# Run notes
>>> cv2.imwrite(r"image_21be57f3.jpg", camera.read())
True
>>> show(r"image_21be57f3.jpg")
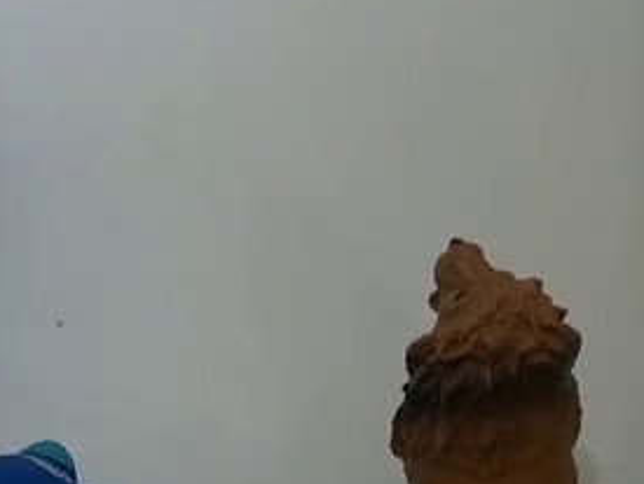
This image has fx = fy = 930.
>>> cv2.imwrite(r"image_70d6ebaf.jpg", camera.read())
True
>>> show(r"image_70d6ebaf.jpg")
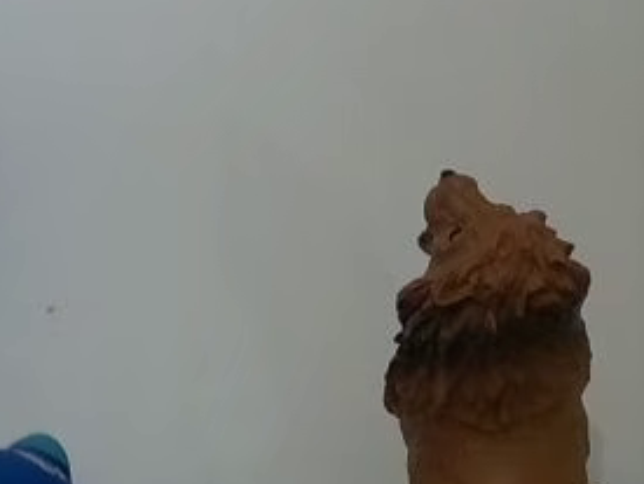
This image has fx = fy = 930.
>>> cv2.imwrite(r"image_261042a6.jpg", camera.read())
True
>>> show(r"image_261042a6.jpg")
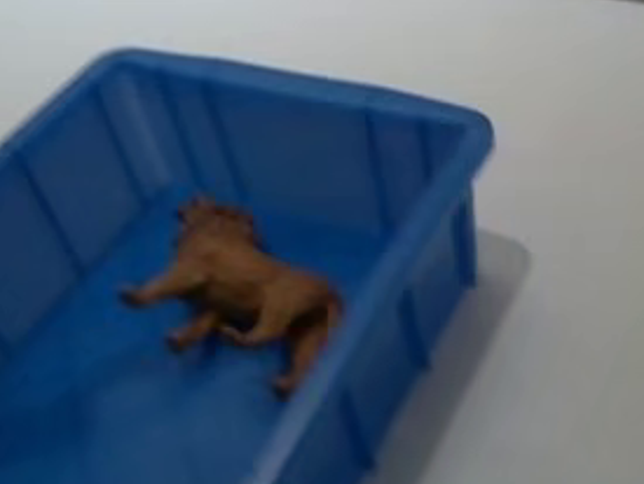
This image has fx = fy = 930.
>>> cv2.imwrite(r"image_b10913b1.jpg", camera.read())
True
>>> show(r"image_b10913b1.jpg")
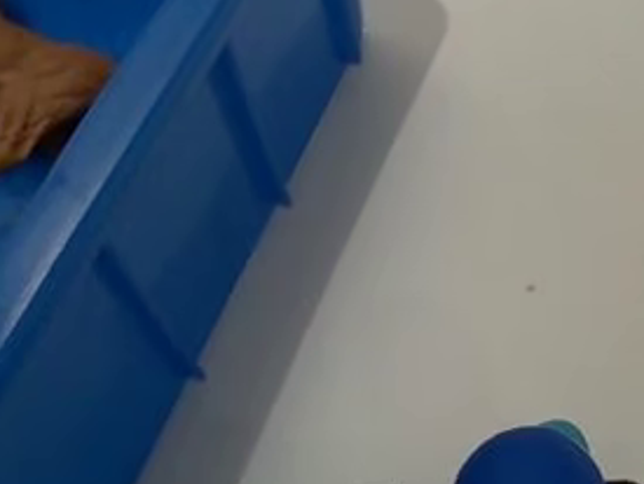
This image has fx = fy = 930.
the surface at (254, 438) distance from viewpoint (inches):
8
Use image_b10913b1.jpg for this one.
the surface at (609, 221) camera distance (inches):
8
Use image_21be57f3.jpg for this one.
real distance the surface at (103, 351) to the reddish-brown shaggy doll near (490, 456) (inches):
5
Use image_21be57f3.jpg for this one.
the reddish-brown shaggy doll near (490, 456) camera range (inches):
6
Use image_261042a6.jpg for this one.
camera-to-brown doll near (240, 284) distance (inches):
14
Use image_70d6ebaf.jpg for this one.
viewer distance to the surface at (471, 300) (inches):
6
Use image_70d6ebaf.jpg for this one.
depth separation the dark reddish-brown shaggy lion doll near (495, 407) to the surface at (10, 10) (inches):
6
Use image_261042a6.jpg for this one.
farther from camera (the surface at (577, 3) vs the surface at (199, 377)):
surface at (577, 3)
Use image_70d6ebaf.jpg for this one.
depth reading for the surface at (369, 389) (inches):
8
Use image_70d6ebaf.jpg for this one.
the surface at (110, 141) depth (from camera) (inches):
10
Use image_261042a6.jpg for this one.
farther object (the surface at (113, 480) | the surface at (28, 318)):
surface at (28, 318)
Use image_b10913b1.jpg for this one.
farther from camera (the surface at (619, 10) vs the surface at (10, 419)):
surface at (619, 10)
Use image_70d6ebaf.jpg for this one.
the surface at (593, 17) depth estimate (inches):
11
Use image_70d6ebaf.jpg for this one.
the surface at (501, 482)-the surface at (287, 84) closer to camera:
surface at (501, 482)
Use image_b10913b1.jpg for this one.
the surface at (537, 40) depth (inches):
10
